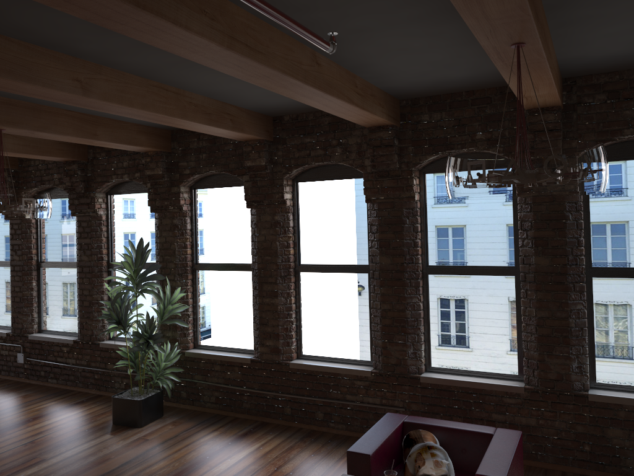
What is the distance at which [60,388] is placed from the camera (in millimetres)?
7624

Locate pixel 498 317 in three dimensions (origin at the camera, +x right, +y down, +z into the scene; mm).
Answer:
(1714, 990, 5173)

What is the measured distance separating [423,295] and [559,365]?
4.45 feet

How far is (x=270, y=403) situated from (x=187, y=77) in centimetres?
369

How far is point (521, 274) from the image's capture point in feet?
16.4

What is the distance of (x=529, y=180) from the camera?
100 inches

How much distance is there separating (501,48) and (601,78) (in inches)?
83.6

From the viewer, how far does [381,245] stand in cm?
553

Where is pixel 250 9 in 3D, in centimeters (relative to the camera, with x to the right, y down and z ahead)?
(-37, -112, 304)

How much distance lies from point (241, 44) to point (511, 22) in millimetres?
1392

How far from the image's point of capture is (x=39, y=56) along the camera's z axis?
3.54 metres

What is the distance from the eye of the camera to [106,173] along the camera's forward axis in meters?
7.25

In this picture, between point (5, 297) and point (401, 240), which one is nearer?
point (401, 240)

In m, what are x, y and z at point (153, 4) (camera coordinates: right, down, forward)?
(-0.72, -0.91, 2.41)

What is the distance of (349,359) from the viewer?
586 centimetres

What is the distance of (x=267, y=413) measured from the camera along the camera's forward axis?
20.1ft

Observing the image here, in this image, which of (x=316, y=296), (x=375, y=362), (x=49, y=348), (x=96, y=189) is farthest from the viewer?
(x=49, y=348)

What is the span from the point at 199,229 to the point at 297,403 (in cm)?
240

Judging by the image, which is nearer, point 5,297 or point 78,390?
point 78,390

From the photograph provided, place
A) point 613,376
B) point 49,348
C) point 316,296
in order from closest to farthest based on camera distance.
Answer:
point 613,376 < point 316,296 < point 49,348

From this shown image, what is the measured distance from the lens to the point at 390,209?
5489 mm

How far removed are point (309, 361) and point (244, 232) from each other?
1679mm

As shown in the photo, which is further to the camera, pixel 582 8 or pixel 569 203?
pixel 569 203
